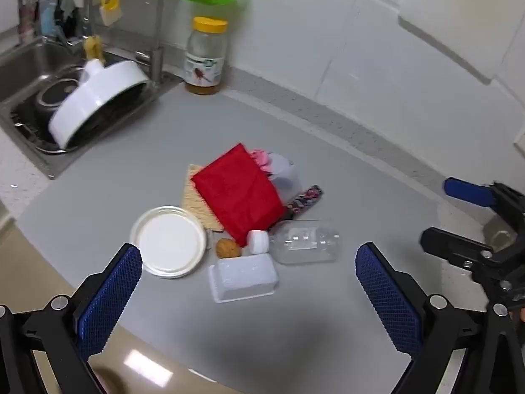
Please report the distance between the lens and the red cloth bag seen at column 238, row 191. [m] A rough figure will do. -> 0.36 meters
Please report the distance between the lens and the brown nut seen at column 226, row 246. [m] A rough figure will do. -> 0.33 meters
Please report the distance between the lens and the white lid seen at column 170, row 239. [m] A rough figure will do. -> 0.32 meters
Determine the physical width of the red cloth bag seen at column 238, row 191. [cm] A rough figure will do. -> 9 centimeters
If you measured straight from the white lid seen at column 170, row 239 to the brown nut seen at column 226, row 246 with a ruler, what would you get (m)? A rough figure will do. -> 0.07 meters
